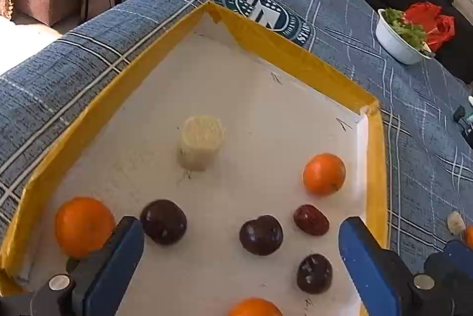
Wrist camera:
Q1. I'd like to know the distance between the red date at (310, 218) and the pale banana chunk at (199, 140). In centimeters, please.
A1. About 10.3 cm.

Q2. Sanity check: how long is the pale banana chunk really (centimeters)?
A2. About 4.2 cm.

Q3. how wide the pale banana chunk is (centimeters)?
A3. About 2.8 cm.

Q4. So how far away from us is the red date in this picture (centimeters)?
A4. About 22.0 cm.

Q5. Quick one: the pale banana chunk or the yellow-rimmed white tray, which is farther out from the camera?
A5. The yellow-rimmed white tray.

